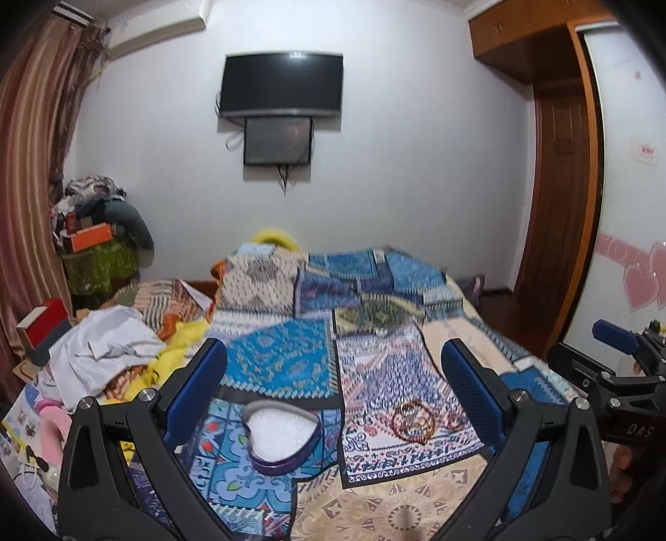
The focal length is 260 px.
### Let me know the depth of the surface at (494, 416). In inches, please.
2.4 inches

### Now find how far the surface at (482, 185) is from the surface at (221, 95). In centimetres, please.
191.2 centimetres

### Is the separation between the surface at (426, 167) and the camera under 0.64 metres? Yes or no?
No

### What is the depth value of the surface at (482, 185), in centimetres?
165.7 centimetres

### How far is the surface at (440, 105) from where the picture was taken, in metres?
1.407 metres

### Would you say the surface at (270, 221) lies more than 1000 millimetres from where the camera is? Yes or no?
Yes

